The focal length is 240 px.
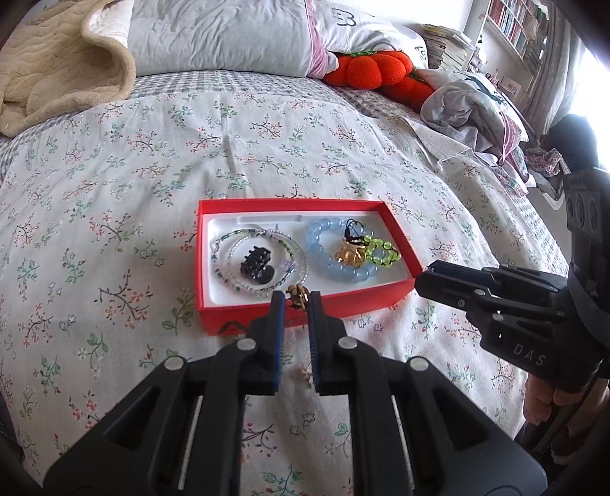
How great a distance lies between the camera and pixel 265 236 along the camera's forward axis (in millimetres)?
194

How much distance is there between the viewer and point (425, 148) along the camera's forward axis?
467 mm

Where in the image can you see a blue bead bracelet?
(319, 251)

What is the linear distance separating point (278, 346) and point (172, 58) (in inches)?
28.41

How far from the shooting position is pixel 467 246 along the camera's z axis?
29.6 cm

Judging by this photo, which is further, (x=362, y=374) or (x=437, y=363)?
(x=437, y=363)

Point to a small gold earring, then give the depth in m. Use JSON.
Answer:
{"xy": [298, 298], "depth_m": 0.123}

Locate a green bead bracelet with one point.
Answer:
[383,250]

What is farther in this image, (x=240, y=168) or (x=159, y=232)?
(x=240, y=168)

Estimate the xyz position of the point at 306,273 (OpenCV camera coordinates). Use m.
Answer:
(0.009, 0.025, 0.178)

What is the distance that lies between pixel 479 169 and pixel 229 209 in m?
0.565

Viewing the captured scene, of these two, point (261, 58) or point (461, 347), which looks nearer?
point (461, 347)

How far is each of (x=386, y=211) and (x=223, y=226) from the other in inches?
6.09

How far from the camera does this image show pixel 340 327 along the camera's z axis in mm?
89

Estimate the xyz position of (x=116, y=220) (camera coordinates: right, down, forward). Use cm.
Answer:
(-19.8, -2.2, 20.6)

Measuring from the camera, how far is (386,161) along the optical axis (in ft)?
1.399

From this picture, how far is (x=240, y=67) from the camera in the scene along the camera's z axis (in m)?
0.545

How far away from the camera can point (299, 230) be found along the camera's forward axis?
0.662 feet

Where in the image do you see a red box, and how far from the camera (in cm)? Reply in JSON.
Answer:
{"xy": [305, 205], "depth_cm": 20.4}

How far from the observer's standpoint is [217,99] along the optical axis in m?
0.361

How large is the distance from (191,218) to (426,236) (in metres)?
0.302
